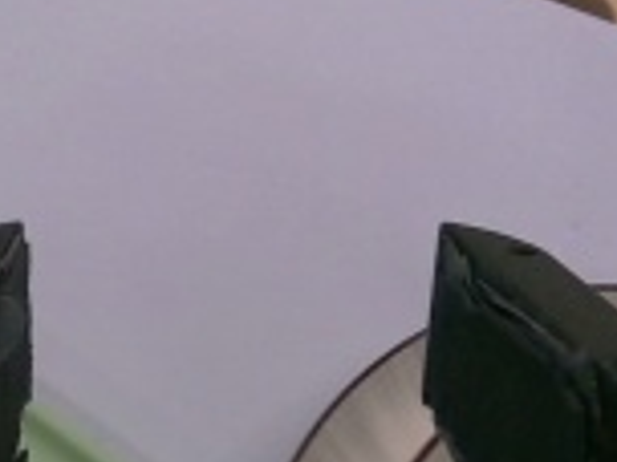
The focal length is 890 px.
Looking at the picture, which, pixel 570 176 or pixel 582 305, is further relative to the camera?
pixel 570 176

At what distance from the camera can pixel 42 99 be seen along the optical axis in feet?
1.021

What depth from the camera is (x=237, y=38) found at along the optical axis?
1.080ft

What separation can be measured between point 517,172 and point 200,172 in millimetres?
101

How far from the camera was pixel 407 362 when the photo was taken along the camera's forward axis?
0.733ft

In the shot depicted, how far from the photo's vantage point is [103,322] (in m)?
0.261

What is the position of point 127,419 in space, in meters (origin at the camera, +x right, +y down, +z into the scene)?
(-0.051, 0.053, 0.244)

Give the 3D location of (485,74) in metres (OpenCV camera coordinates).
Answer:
(0.059, -0.054, 0.321)

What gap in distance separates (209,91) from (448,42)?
0.087 m

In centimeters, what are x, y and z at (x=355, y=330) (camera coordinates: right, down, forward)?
(1.2, 2.9, 26.4)

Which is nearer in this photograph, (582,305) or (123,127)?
(582,305)

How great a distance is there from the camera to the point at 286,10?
1.111 ft

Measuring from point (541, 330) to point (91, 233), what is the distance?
214 millimetres

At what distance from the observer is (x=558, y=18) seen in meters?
0.336

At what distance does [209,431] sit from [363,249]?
75mm

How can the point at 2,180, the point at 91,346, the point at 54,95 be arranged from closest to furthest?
the point at 91,346 < the point at 2,180 < the point at 54,95

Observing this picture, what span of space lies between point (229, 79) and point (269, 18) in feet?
0.112

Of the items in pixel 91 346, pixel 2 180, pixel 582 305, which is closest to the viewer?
pixel 582 305

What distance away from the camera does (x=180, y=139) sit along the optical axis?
30.2 cm

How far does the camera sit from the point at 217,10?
0.338 meters

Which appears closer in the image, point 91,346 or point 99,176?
point 91,346

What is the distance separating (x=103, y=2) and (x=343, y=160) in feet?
0.395

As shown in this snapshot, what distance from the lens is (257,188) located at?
0.291 metres
